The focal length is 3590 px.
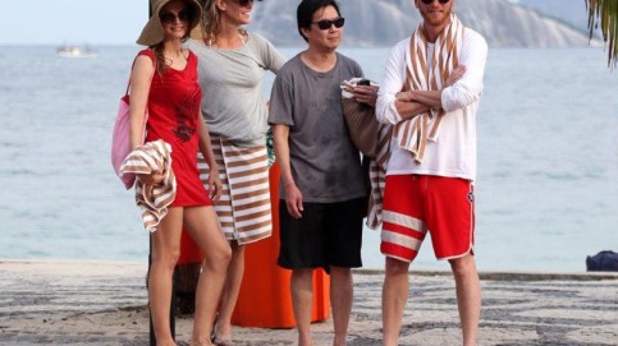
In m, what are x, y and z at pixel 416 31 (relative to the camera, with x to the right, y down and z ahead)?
(0.52, -0.69, 17.43)

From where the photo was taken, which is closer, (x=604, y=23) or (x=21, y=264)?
(x=604, y=23)

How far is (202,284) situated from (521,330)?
10.5ft

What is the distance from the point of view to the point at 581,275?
97.5 feet

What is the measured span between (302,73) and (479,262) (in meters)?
50.2

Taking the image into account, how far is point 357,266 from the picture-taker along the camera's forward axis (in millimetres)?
18251

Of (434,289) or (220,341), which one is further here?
(434,289)

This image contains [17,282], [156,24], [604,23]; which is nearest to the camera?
[156,24]

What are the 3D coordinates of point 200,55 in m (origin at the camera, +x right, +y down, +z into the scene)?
(-0.58, -0.62, 19.02)

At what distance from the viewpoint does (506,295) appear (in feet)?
86.7

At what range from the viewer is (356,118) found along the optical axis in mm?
18015

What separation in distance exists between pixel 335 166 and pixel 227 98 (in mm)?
1156

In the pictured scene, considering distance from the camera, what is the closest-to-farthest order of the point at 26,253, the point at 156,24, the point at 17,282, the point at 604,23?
1. the point at 156,24
2. the point at 604,23
3. the point at 17,282
4. the point at 26,253

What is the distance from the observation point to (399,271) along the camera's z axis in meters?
17.5

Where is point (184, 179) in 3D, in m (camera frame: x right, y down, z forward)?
(-0.62, 0.03, 17.92)

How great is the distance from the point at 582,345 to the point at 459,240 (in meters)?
2.93

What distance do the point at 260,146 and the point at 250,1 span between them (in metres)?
0.95

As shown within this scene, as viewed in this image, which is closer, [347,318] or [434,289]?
[347,318]

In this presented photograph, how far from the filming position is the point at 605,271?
32.1 meters

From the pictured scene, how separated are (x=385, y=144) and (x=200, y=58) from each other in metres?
1.52

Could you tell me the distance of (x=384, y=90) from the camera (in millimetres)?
17295

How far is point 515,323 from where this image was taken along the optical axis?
71.8 feet

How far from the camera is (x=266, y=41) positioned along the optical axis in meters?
19.7
